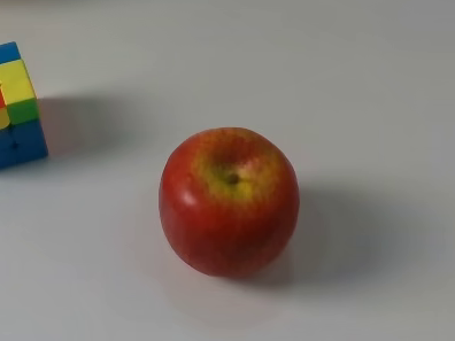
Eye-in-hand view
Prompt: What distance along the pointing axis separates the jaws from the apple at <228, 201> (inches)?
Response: 8

